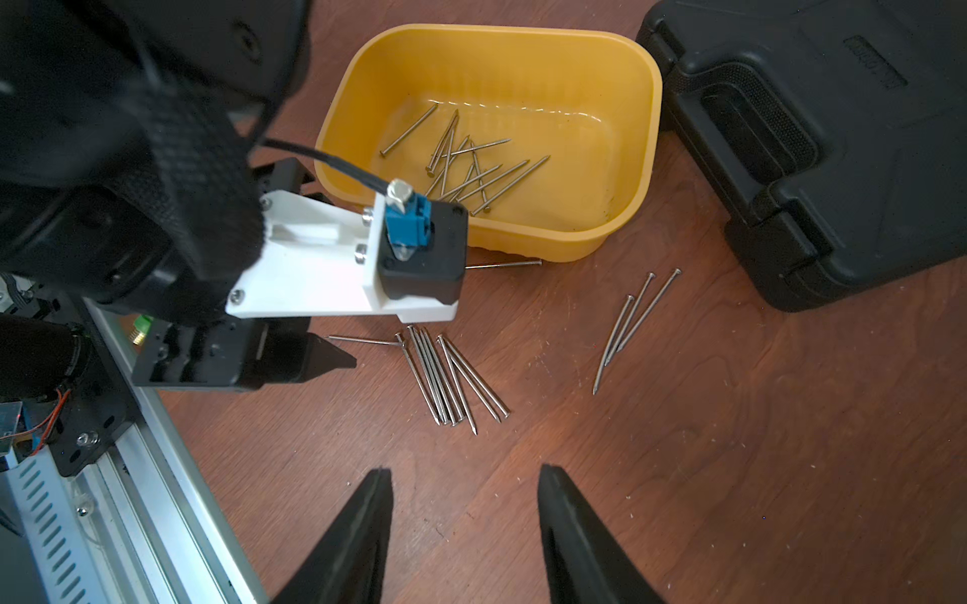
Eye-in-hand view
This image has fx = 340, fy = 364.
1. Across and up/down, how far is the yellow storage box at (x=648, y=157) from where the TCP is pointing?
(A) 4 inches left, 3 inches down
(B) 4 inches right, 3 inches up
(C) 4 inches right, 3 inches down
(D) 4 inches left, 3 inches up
(B)
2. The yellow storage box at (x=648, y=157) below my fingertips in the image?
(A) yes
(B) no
(B)
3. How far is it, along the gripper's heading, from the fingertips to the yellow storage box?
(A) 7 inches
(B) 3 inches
(A)
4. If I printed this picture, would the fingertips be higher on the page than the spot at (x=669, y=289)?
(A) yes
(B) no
(B)
